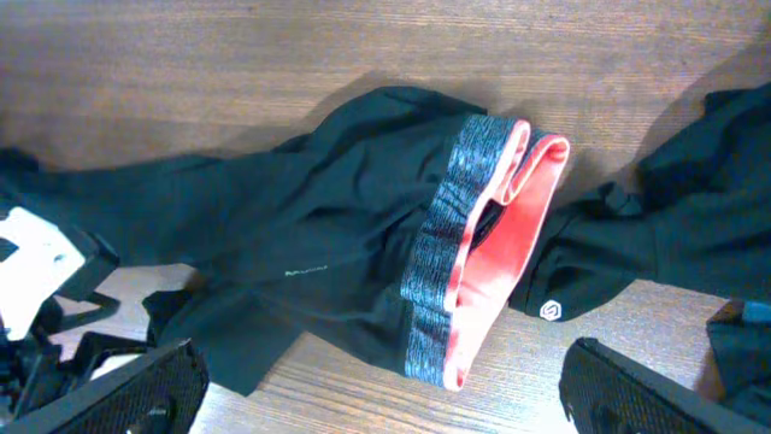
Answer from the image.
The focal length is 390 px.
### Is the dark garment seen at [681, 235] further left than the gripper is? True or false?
false

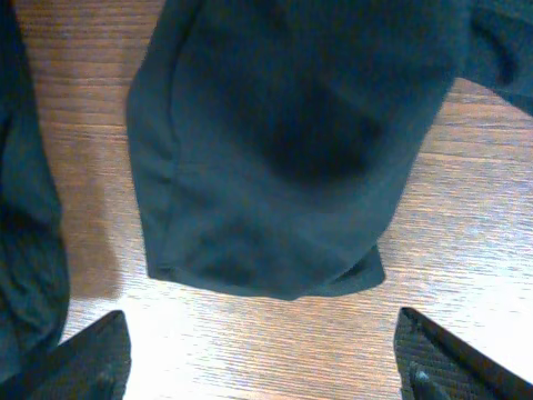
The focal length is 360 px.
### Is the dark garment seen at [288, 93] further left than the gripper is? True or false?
false

